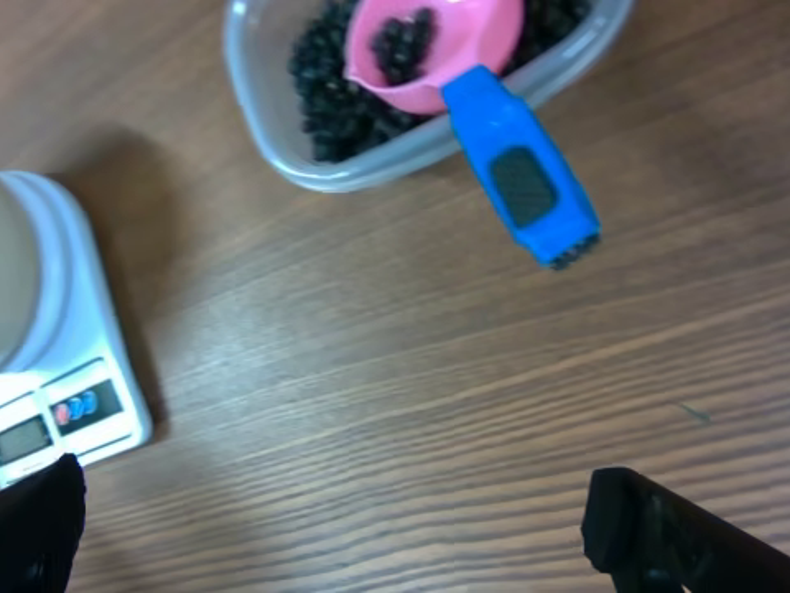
- Estimate the gripper-frame move that brings the fingertips to the pink scoop located at x=422, y=48.
(A) right by 0.036 m, then up by 0.073 m, then forward by 0.203 m
(B) left by 0.036 m, then down by 0.073 m, then forward by 0.203 m
(C) left by 0.036 m, then up by 0.073 m, then forward by 0.203 m
(D) right by 0.036 m, then down by 0.073 m, then forward by 0.203 m
- (A)
